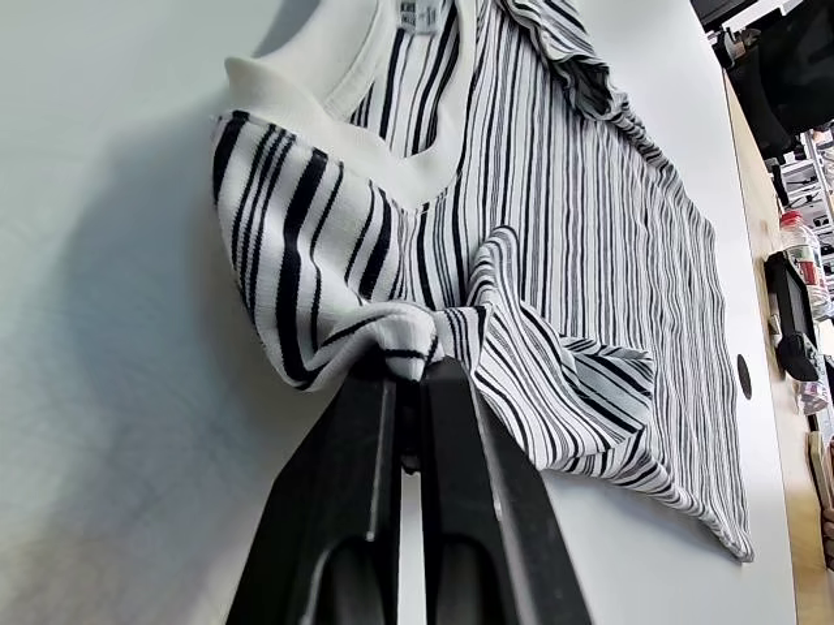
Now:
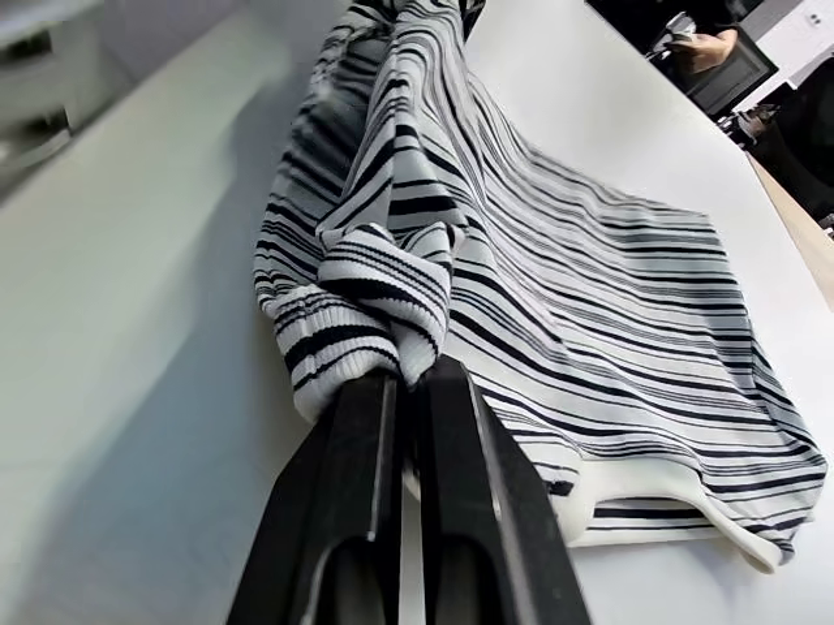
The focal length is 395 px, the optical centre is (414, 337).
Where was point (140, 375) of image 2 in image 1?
[146, 118]
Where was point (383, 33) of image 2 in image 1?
out of view
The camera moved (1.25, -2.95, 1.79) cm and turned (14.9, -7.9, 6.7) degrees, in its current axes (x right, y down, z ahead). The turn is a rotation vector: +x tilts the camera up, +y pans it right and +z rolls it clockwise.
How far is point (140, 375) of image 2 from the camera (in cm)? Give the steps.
In image 1: (146, 118)
Lens distortion: small
Without the rotation = (146, 118) rotated by (-14.9, 7.9, -6.7) degrees = (224, 272)
Shift in y = 272 - 375 = -103 px
Pixels from centre = 272 - 337 = -65 px
Depth = (focal length · move down - pixels from centre · move ahead) / shift = (395 · (-2.95) - (-65) · 1.79) / (-103) = (-1165.25 - (-116.35)) / (-103) = -1048.9 / (-103) = 10.2 cm
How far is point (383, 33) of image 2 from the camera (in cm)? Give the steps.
In image 1: out of view, so can't triangulate
Estimated depth ≈ 17.5 cm
